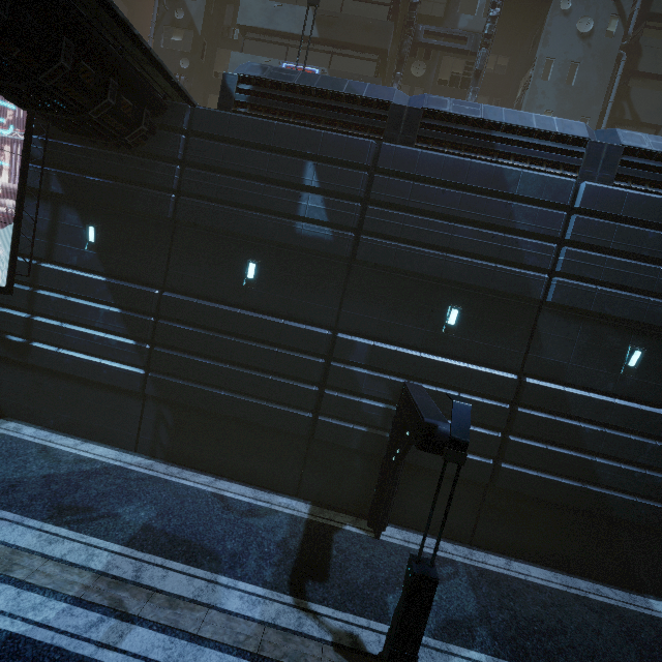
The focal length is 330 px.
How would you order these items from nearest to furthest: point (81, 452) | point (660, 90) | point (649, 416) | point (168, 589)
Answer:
point (168, 589)
point (649, 416)
point (81, 452)
point (660, 90)

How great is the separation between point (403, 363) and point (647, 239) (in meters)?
7.79

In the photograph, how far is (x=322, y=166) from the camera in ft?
33.5

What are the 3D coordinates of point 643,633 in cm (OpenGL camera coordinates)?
(857, -829, -907)

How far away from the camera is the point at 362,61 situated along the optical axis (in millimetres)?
19172

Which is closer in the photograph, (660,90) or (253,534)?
(253,534)

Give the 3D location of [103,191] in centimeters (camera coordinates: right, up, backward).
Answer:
(-750, 460, -1094)

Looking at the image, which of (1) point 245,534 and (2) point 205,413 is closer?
(1) point 245,534

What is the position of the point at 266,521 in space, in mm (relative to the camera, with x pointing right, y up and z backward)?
(-1953, -5766, -10000)

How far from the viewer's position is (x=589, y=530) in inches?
419

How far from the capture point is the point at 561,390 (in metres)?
10.1

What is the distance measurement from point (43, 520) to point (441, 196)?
1382cm

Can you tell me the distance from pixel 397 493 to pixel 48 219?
15200 millimetres

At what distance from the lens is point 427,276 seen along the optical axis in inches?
404

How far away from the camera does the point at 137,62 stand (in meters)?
9.16

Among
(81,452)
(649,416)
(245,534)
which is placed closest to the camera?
(245,534)

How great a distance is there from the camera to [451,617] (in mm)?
8219

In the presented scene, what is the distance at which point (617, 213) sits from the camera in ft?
31.4

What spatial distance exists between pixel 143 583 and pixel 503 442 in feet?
34.1

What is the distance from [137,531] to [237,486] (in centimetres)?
330

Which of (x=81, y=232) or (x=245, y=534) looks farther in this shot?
(x=81, y=232)

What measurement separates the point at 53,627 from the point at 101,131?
11.8 meters

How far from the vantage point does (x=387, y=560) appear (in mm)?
9586
